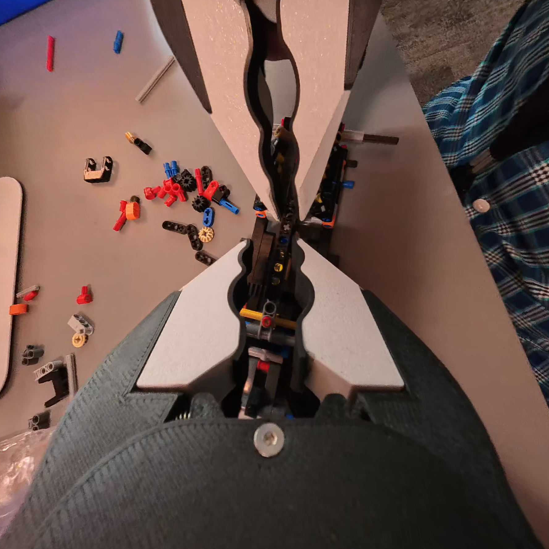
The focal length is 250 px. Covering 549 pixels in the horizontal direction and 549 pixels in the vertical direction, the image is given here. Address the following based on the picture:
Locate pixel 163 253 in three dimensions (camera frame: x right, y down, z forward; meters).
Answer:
(-0.095, -0.018, 0.209)

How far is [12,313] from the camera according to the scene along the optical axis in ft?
0.739

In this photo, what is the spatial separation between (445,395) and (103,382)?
85 mm

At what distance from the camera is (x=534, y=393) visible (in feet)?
0.469

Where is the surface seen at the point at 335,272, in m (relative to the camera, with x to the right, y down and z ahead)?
(0.026, -0.001, 0.104)

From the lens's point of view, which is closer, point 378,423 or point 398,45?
point 378,423

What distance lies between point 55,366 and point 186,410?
220 mm

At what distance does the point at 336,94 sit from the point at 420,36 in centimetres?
136.3

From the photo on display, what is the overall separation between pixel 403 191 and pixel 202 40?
146 millimetres

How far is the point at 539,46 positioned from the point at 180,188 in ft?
0.744

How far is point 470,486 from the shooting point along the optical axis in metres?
0.048

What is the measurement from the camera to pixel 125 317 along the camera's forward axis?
0.208 meters

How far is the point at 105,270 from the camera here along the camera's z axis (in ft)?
0.719

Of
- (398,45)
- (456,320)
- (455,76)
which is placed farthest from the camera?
(398,45)

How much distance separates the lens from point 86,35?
27.1 cm

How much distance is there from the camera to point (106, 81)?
25.3 centimetres

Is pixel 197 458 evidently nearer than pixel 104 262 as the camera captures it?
Yes

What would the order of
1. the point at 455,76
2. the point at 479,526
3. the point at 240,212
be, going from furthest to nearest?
the point at 455,76
the point at 240,212
the point at 479,526

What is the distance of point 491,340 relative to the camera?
15.1cm

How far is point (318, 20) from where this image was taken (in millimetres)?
89

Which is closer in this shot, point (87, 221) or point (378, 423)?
point (378, 423)

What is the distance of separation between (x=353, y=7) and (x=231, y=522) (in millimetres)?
146

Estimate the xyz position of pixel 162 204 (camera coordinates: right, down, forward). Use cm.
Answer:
(-10.0, -6.2, 21.6)
